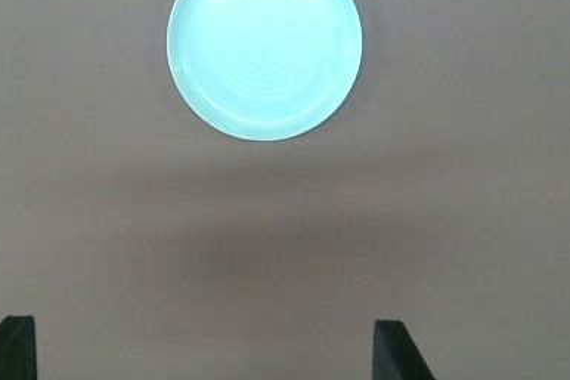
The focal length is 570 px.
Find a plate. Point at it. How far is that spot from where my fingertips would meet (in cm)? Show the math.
Where the fingertips would meet: at (206, 332), depth ~ 16.4 cm
Plate: at (265, 31), depth ~ 55.2 cm
Ahead = object depth - fingertip depth = 55.2 - 16.4 = 38.8 cm
Right of the fingertips ~ 3.2 cm
Down from the fingertips ~ -14.3 cm
Total distance = sqrt(ahead**2 + right**2 + down**2) = sqrt(38.8**2 + 3.2**2 + (-14.3)**2) = 41.5 cm
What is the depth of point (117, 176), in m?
0.586
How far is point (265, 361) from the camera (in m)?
0.607
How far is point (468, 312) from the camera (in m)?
0.583
